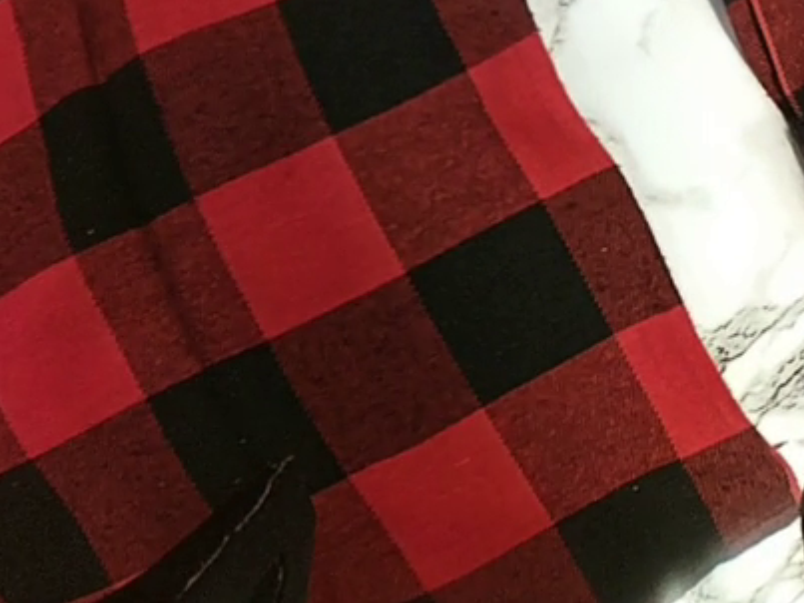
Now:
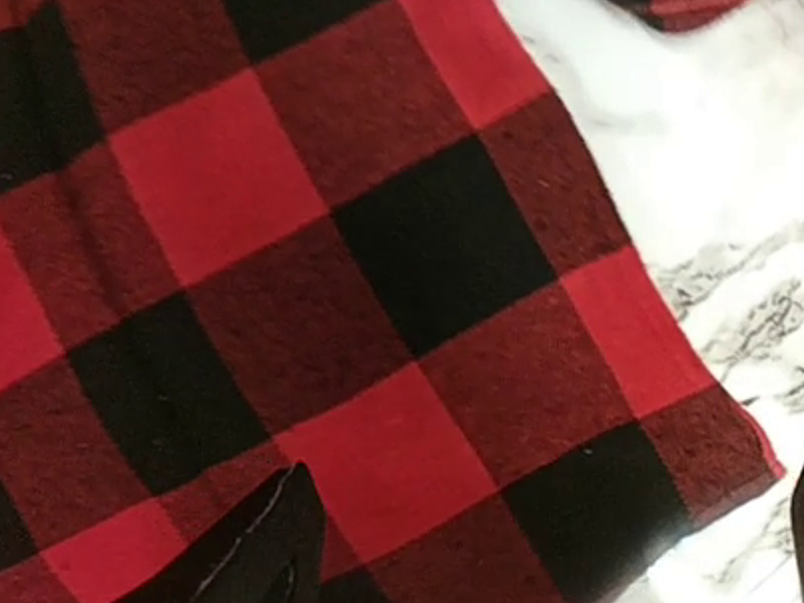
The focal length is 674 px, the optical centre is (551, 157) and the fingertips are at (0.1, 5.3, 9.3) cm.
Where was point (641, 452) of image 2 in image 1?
[682, 488]
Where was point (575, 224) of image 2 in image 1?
[631, 286]
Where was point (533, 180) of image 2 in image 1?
[594, 246]
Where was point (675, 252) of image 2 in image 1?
[715, 314]
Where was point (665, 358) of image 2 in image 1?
[708, 405]
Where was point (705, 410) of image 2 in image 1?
[741, 450]
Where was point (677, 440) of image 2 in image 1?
[715, 477]
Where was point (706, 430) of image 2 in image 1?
[741, 468]
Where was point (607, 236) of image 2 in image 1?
[659, 297]
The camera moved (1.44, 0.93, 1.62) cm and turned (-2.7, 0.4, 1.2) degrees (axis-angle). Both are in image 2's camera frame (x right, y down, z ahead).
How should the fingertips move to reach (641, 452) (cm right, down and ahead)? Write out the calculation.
Same point in image 1: (682, 488)
Lens distortion: too large to triangulate
Depth ~ 15.3 cm
Right of the camera ~ 2.2 cm
Down from the camera ~ 7.2 cm
Offset = (right, down, depth) - fingertips = (2.2, 7.2, 15.3) - (0.1, 5.3, 9.3) = (2.1, 1.9, 6.0) cm
Between the fingers? no
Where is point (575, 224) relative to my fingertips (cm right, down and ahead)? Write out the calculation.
Same point in image 1: (631, 286)
Lens distortion: small
Corrected for the turn = (631, 286) rotated by (2.7, -0.4, -1.2) degrees = (628, 252)
Parallax in x = 628 - 575 = 53 px
Pixels from centre = 628 - 551 = 77 px
Depth = (focal length * move right - pixels from centre * move ahead) / parallax = (674 * 1.44 - 77 * 1.62) / 53 = (970.56 - 124.74) / 53 = 845.82 / 53 = 16.0 cm
Right of the camera = (x - centre x) * depth / focal length = (575 - 551) * 16.0 / 674 = 0.6 cm
Down from the camera = (y - centre y) * depth / focal length = (224 - 157) * 16.0 / 674 = 1.6 cm
Offset = (right, down, depth) - fingertips = (0.6, 1.6, 16.0) - (0.1, 5.3, 9.3) = (0.5, -3.7, 6.7) cm
Between the fingers? no
